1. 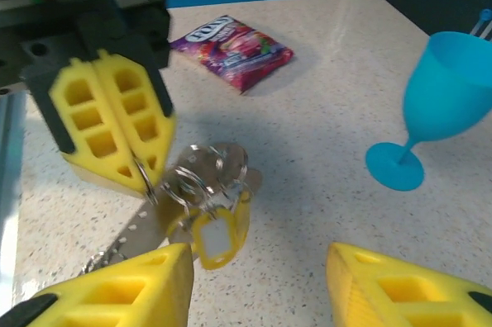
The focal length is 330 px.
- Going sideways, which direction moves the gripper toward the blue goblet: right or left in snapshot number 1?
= right
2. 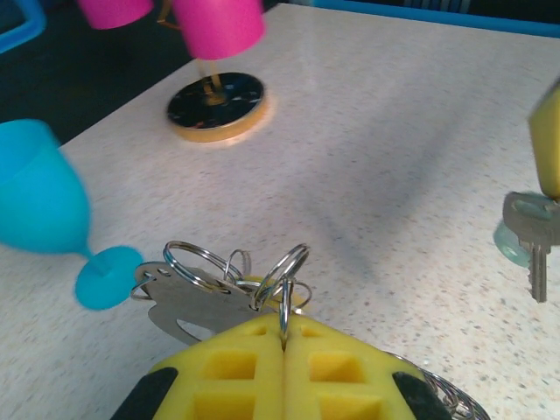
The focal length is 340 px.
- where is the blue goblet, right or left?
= left
